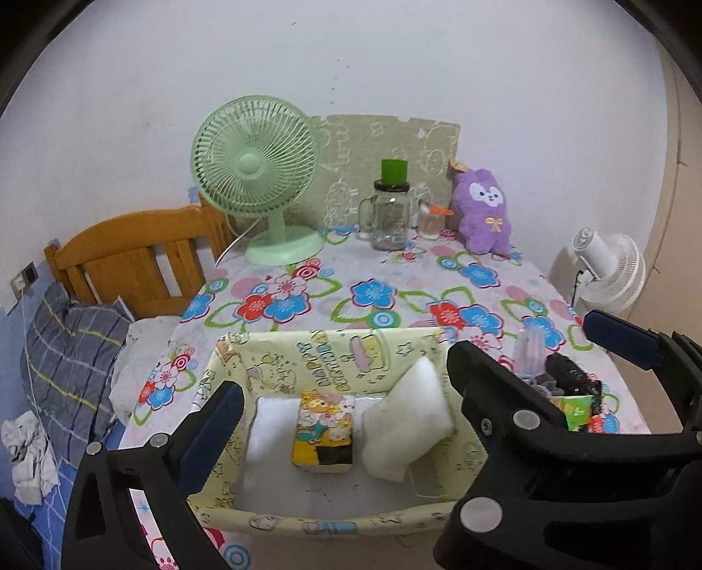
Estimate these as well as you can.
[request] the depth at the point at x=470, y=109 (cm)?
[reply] ~48.0 cm.
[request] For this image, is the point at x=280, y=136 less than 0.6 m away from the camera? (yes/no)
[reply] Yes.
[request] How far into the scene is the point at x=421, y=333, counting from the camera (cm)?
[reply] ~22.4 cm.
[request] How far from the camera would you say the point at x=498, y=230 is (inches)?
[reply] ~20.7 in.
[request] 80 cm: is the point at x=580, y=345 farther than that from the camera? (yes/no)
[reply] No.
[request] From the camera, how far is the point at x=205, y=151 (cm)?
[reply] ~33.3 cm.
